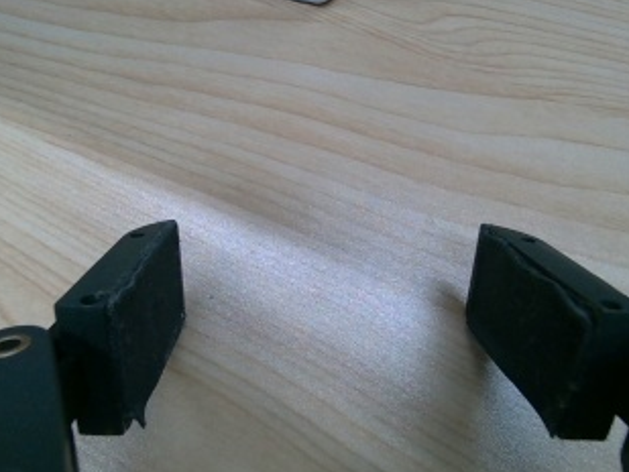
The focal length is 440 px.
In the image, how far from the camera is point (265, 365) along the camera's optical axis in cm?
9.9

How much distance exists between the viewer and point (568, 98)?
0.470 ft

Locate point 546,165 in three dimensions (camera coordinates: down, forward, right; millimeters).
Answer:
(-20, 130, 66)

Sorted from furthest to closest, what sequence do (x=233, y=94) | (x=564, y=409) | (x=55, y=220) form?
(x=233, y=94)
(x=55, y=220)
(x=564, y=409)

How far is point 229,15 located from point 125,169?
72 mm

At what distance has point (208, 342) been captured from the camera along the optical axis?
100 millimetres

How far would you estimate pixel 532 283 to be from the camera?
7.6cm

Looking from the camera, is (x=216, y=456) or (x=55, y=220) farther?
(x=55, y=220)

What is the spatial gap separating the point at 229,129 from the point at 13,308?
0.07 m

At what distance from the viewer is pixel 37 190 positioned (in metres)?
0.12

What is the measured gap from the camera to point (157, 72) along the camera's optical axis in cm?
14.0

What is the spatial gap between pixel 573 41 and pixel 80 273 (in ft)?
0.57

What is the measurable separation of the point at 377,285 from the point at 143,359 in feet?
0.19

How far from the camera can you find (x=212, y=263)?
11.0 cm

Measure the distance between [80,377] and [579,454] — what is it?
0.10 m

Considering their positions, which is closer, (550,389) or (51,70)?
(550,389)

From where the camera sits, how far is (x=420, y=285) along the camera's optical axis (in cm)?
11.0

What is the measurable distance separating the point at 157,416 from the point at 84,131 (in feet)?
0.28

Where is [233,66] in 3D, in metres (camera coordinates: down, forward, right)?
(-0.056, 0.143, -0.027)

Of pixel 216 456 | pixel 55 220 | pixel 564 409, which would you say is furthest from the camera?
pixel 55 220

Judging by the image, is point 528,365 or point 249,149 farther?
point 249,149

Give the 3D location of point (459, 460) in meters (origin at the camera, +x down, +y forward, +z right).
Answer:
(0.046, 0.092, 0.029)

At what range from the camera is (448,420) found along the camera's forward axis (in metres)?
0.10
